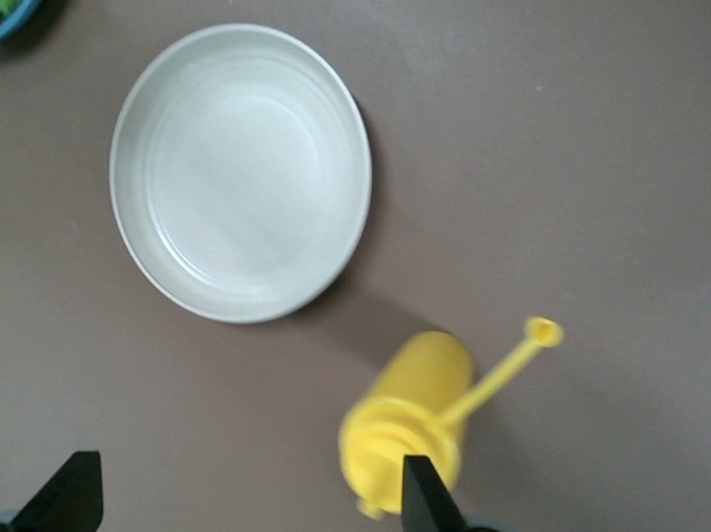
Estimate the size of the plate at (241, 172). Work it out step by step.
Real size ~ 19.8 cm
Edges: (240, 24), (240, 322)
Apparent size = 322 - 24 = 298 px
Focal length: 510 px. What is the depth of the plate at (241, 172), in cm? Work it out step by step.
Depth = focal length * real size / apparent size = 510 * 19.8 / 298 = 33.9 cm
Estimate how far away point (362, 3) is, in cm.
32.3
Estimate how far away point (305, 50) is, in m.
0.318
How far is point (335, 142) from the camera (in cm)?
33.0
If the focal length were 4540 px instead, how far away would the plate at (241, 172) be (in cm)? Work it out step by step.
Depth = focal length * real size / apparent size = 4540 * 19.8 / 298 = 301.7 cm
